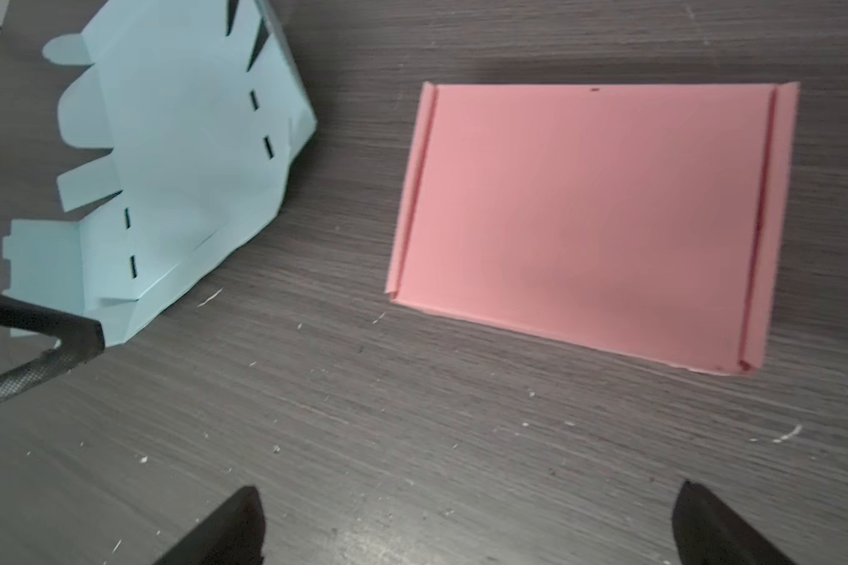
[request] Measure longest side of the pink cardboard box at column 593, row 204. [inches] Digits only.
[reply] 6.1
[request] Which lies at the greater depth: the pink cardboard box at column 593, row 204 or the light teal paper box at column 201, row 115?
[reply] light teal paper box
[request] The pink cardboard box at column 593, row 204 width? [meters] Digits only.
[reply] 0.102
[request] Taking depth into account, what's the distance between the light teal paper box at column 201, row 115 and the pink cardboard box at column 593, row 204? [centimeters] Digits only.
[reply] 33.6
